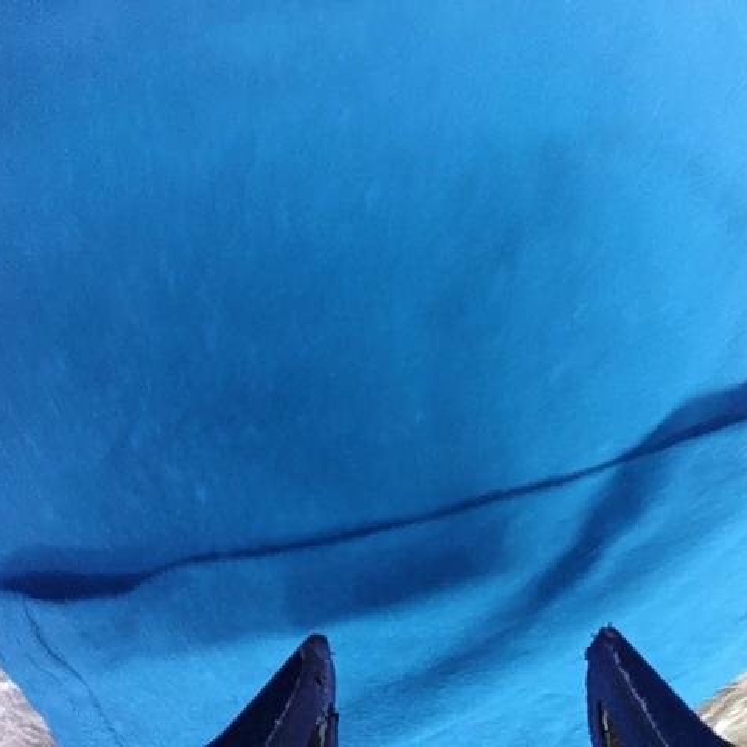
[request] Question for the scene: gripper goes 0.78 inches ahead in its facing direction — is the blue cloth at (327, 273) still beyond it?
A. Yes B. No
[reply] A
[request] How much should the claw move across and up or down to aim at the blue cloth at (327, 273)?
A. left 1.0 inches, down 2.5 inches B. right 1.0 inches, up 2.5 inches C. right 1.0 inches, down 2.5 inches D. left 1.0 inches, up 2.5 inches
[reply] D
